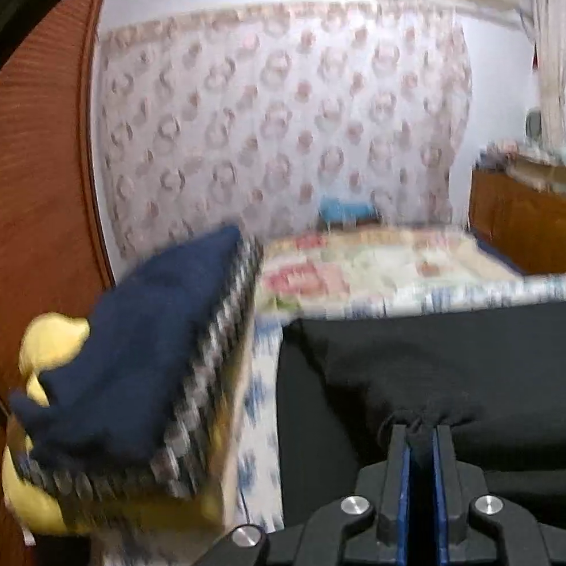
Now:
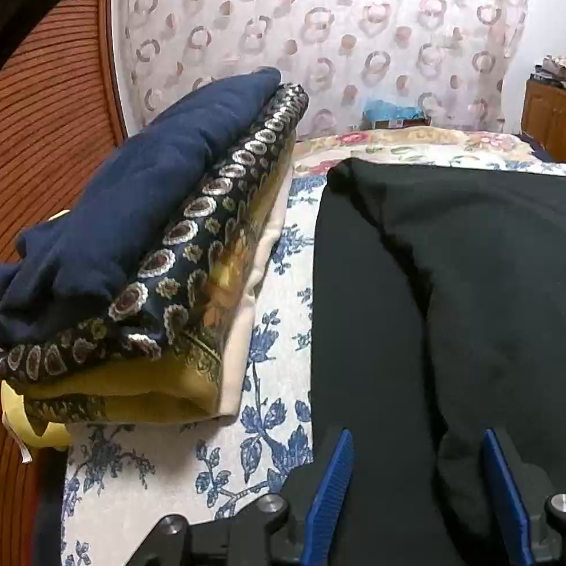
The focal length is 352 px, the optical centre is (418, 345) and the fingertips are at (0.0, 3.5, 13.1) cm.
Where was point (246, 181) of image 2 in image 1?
[222, 354]
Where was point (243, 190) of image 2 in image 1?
[221, 362]
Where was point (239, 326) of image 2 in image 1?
[229, 465]
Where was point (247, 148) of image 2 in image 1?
[219, 324]
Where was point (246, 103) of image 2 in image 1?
[215, 274]
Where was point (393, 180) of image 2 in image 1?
[334, 335]
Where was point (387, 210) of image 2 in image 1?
[330, 360]
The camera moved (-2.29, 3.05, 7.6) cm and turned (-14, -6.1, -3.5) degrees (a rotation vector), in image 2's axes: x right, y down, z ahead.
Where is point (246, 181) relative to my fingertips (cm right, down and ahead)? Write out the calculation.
Match in image 1: (222, 354)
Lens distortion: too large to triangulate
Estimated depth: about 14.9 cm
Right of the camera: about -8.8 cm
Down from the camera: about -8.3 cm
From the fingertips = (right, down, depth) - fingertips = (-8.8, -8.3, 14.9) - (0.0, 3.5, 13.1) = (-8.8, -11.8, 1.8) cm
Is that point where the fingertips would close? no
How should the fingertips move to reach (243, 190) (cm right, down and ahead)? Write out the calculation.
Match in image 1: (221, 362)
Lens distortion: too large to triangulate
Estimated depth: about 14.7 cm
Right of the camera: about -8.7 cm
Down from the camera: about -7.7 cm
From the fingertips = (right, down, depth) - fingertips = (-8.7, -7.7, 14.7) - (0.0, 3.5, 13.1) = (-8.7, -11.2, 1.6) cm
Is that point where the fingertips would close? no
